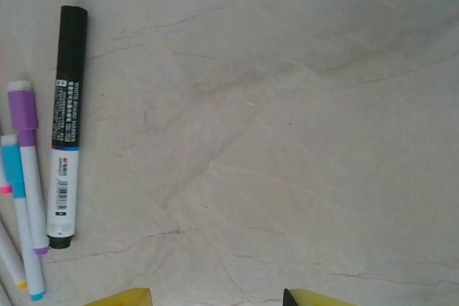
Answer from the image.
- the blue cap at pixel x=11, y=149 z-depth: 22.3 centimeters
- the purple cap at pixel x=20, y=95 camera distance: 21.5 centimeters
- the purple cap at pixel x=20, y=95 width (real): 1.5 centimeters
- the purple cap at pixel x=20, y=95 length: 4.0 centimeters
